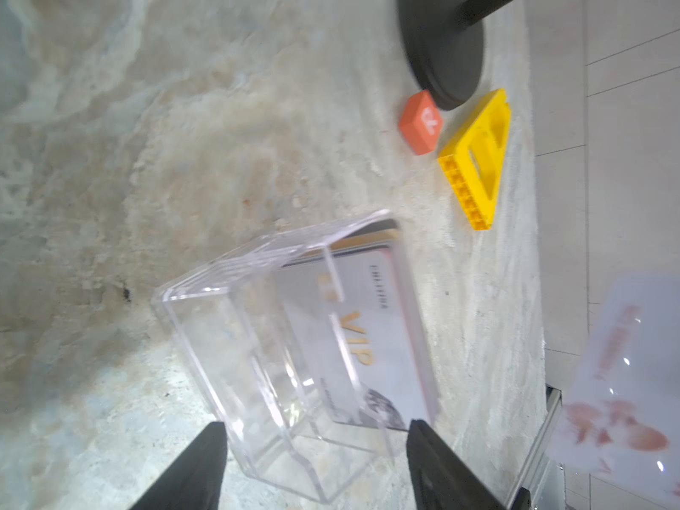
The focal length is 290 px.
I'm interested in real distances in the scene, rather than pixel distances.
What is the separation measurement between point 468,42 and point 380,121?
0.14 metres

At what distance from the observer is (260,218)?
15.2 cm

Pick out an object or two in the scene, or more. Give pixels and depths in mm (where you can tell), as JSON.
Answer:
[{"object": "credit card", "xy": [376, 330], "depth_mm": 126}, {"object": "clear plastic box", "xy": [259, 353]}]

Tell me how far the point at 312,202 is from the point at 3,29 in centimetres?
13.3

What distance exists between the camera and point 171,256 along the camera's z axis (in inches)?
4.76

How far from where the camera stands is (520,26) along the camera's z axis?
40.8cm

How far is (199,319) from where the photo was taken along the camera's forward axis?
0.421 feet

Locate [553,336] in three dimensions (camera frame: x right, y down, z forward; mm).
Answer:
(409, 150, 576)

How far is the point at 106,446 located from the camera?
104 mm

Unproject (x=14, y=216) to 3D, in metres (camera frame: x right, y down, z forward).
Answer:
(-0.110, -0.012, 0.088)

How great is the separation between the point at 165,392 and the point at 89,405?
0.03 metres

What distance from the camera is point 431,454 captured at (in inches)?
2.97

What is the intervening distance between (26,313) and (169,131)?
0.08 metres

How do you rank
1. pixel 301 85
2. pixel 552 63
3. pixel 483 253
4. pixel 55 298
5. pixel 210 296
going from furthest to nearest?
pixel 552 63
pixel 483 253
pixel 301 85
pixel 210 296
pixel 55 298

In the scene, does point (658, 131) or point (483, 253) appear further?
point (658, 131)

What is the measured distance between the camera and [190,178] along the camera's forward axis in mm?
127

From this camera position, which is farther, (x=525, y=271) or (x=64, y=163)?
(x=525, y=271)

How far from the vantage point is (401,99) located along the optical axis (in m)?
0.24
